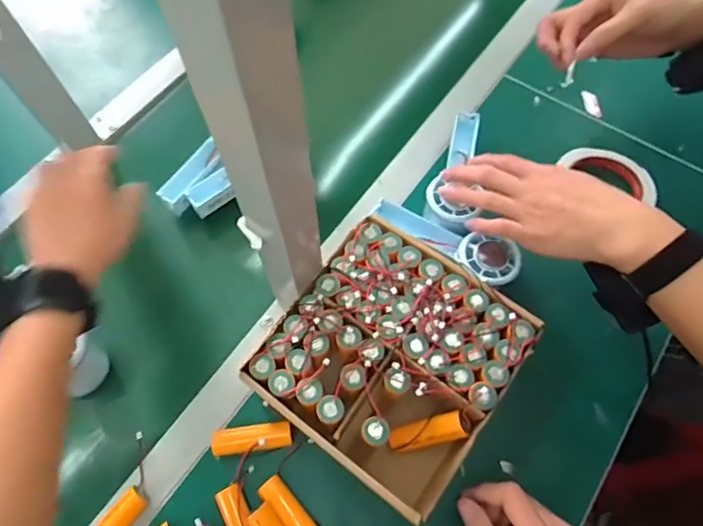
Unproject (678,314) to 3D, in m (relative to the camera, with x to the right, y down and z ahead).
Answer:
(0.241, 0.038, 0.367)

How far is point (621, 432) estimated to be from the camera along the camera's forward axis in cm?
45.3

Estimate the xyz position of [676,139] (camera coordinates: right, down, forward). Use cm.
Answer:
(37.5, -14.4, 57.2)

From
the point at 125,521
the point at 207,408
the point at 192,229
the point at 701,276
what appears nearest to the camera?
the point at 701,276

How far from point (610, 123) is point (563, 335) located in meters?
0.312

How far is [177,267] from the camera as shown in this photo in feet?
1.725

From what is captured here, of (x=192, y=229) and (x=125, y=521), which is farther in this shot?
(x=192, y=229)

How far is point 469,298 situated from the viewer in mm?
424

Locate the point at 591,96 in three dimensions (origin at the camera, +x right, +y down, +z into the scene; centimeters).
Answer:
(29.7, -20.7, 60.6)

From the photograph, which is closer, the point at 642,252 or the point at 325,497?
the point at 642,252

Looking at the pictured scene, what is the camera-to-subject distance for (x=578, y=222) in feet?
1.281

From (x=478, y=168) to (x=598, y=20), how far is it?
0.187 m

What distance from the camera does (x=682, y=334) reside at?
374mm

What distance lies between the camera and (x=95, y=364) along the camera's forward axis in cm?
45.6

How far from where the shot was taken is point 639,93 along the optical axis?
56.5cm

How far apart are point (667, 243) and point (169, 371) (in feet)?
1.526

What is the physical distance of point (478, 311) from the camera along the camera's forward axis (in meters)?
0.421

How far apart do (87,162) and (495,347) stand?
0.381m

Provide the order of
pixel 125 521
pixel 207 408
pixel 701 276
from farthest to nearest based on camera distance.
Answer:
1. pixel 207 408
2. pixel 125 521
3. pixel 701 276

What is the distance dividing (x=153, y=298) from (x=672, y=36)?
22.38 inches

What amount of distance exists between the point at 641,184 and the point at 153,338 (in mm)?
567

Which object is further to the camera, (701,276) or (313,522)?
(313,522)

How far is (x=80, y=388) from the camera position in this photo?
0.440 meters
